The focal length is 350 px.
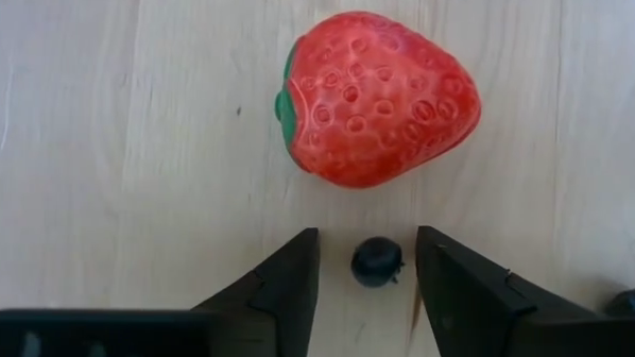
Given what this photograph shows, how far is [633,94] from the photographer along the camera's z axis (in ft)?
0.36

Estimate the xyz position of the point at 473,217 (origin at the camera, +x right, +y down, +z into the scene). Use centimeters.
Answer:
(4.9, 1.2, 10.7)

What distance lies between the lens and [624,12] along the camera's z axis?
0.359 feet

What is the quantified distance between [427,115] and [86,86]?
10.0cm

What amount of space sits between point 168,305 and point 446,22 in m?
0.12

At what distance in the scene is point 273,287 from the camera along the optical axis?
6.9 centimetres

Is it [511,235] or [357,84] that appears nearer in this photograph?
[357,84]

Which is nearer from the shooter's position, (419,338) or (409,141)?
(409,141)

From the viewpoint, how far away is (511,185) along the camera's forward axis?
107 mm

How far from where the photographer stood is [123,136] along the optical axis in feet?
0.34

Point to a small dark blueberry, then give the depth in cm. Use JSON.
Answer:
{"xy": [375, 261], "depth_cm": 9.9}

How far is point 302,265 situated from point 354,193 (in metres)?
0.03

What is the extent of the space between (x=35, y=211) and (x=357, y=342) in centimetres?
10.4

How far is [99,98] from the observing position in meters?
0.10

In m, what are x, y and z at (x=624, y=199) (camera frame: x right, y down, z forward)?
(0.100, 0.007, 0.108)

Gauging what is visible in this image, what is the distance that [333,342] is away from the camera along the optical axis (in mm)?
102

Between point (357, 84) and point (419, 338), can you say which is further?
point (419, 338)

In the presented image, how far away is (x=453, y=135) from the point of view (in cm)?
7.6
